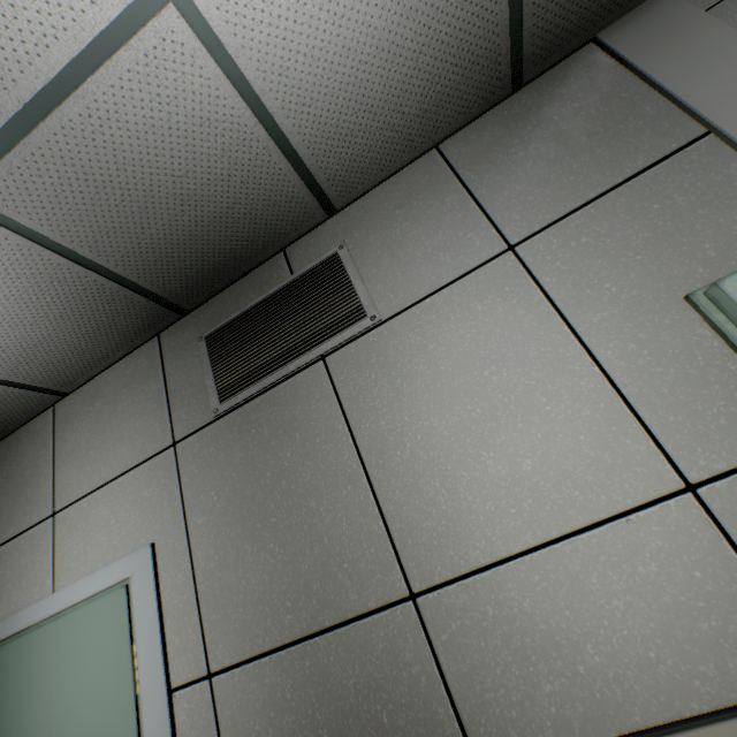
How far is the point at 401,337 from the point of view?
61.6 inches

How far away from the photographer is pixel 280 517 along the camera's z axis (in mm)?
1542

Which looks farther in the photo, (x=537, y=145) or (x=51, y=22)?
(x=537, y=145)

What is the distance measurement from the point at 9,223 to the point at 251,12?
45.8 inches

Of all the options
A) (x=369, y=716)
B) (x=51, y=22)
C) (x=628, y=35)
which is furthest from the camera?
(x=628, y=35)

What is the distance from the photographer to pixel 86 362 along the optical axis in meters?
2.13

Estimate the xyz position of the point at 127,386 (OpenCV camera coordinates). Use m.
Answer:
(-1.41, 0.10, 2.15)

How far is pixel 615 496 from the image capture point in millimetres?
1133

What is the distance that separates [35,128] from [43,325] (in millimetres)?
993

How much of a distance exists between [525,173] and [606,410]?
1033 millimetres

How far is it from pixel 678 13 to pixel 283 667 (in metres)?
2.96

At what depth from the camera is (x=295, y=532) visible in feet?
4.91

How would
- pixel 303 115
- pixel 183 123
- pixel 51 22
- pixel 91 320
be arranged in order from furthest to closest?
pixel 91 320 > pixel 303 115 > pixel 183 123 > pixel 51 22

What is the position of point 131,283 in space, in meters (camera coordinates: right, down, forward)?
(-1.16, -0.42, 1.81)

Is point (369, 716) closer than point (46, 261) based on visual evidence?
Yes

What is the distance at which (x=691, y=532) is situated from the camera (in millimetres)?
1044

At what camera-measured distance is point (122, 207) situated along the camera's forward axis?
1476 mm

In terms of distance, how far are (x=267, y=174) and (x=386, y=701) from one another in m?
2.02

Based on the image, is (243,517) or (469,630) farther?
(243,517)

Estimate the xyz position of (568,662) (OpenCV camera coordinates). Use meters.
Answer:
(0.58, 0.85, 1.07)

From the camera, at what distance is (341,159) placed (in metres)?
1.64

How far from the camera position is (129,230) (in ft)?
5.14

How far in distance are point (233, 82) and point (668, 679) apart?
7.32 feet
